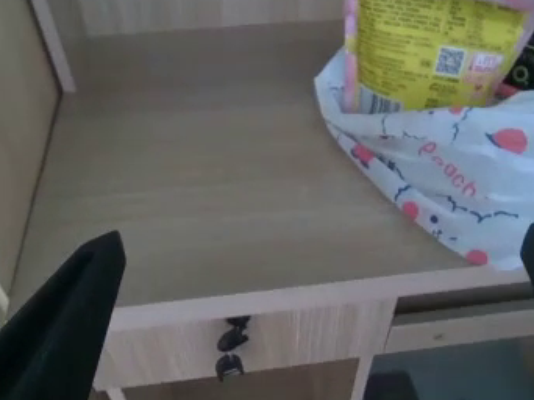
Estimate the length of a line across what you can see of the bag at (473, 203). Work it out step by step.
True size ~ 11.5 cm
Edge pixels: (465, 256), (490, 107)
Size in the image = sqrt((490 - 465)**2 + (256 - 107)**2) = 151 px
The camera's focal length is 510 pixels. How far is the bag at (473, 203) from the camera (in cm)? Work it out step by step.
Distance from the camera = focal length * true size / size in the image = 510 * 11.5 / 151 = 38.8 cm
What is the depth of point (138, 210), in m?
0.448
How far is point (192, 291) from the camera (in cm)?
39.3
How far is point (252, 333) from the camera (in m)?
0.446
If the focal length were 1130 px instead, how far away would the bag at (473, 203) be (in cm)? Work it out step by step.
Distance from the camera = focal length * true size / size in the image = 1130 * 11.5 / 151 = 86.1 cm
